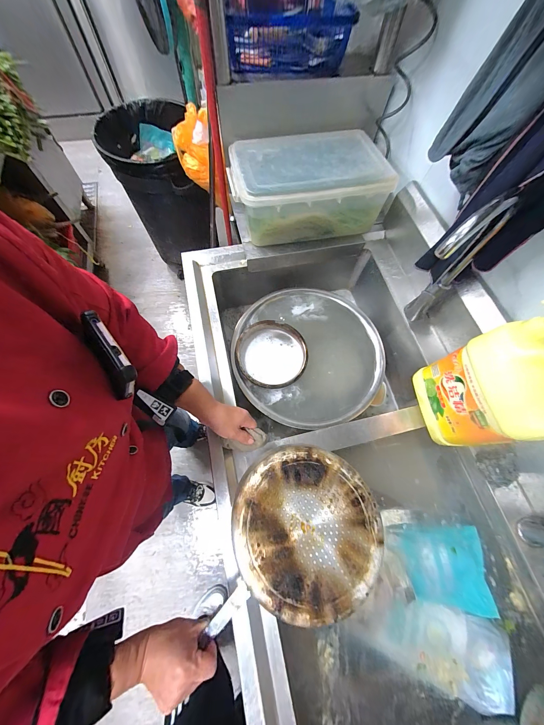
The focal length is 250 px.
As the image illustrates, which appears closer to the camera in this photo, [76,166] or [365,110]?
[365,110]

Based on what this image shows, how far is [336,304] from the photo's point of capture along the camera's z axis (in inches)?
33.97

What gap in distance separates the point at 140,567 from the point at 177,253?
1.595m

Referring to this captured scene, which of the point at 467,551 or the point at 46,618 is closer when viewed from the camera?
the point at 46,618

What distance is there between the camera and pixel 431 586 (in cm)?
55.5

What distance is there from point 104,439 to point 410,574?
2.314 feet

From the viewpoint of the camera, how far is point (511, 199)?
1.187 ft

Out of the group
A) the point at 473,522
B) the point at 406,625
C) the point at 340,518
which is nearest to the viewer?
the point at 340,518

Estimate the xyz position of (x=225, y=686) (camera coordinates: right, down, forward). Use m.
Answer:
(-0.156, 1.096, 0.849)

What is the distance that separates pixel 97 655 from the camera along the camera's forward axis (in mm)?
326

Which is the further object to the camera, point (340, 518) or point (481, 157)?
point (481, 157)

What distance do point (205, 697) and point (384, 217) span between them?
5.443ft

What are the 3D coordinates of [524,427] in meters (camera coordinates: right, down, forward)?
(0.403, 0.104, 0.400)

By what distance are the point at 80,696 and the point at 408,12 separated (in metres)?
1.445

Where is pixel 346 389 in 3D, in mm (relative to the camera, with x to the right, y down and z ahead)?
(224, 83, 760)

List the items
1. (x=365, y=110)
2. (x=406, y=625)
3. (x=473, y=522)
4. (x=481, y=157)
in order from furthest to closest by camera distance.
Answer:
1. (x=365, y=110)
2. (x=473, y=522)
3. (x=406, y=625)
4. (x=481, y=157)

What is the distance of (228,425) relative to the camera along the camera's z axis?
0.466 meters

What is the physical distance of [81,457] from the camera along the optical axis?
8.33 inches

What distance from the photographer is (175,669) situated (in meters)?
0.328

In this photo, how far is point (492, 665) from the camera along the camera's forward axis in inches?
19.43

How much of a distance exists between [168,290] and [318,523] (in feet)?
5.567

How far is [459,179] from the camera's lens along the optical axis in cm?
49.3

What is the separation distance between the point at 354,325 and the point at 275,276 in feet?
1.003
